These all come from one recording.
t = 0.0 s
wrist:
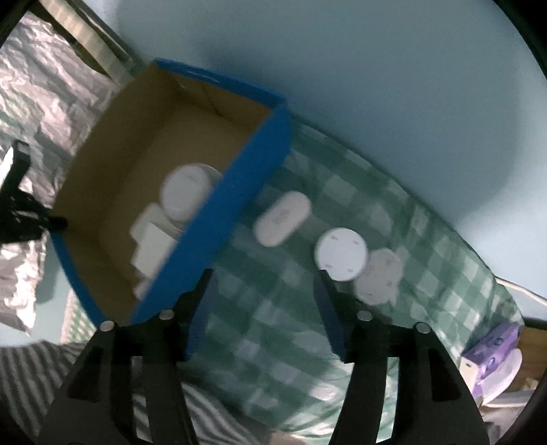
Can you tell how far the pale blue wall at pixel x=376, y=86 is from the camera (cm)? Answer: 15 centimeters
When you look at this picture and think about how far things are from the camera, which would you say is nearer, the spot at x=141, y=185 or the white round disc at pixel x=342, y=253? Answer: the white round disc at pixel x=342, y=253
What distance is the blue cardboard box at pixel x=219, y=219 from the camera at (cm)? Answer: 20 centimeters
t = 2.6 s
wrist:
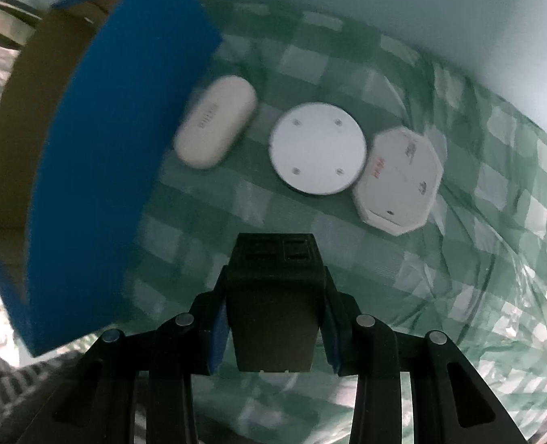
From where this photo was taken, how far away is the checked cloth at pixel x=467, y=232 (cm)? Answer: 15 centimeters
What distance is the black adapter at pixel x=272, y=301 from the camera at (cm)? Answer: 10 centimeters
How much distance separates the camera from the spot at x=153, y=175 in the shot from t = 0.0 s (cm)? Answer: 29 centimeters
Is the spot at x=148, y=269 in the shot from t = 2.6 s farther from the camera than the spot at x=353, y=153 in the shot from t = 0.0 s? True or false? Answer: false
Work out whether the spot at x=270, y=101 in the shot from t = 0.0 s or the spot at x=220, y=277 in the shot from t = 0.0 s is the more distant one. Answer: the spot at x=220, y=277 in the shot from t = 0.0 s
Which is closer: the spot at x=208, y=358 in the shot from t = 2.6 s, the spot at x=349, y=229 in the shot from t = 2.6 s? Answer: the spot at x=208, y=358 in the shot from t = 2.6 s
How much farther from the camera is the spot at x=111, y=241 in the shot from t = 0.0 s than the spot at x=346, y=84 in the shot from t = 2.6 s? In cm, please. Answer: 13 centimeters
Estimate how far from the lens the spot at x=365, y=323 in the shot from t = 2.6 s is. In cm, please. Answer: 8 centimeters
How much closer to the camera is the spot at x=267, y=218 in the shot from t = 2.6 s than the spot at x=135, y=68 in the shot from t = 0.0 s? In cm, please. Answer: 20 centimeters
